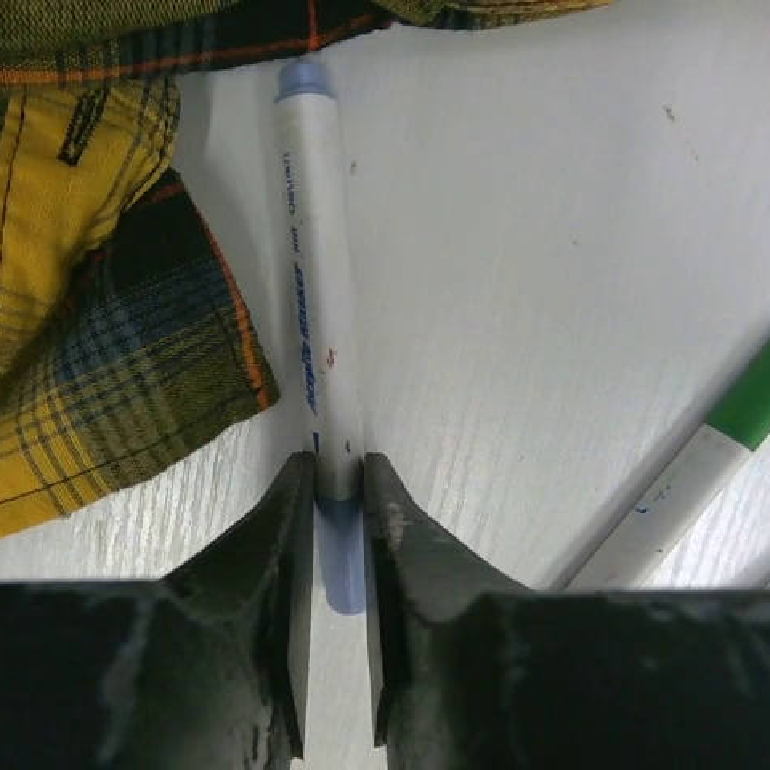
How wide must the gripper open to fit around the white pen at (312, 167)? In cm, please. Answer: Approximately 1.2 centimetres.
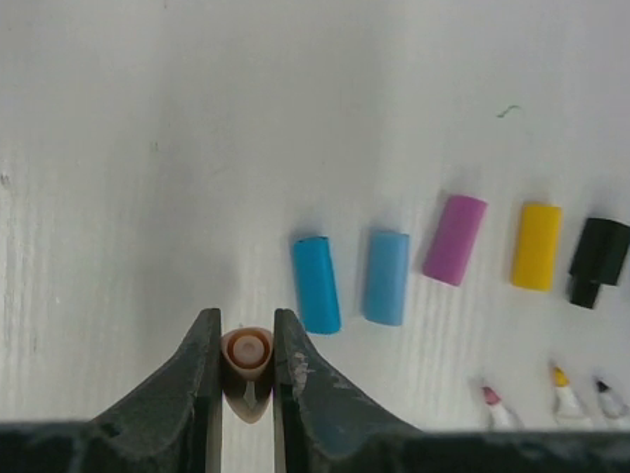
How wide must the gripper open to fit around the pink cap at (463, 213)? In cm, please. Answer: Approximately 1.2 centimetres.
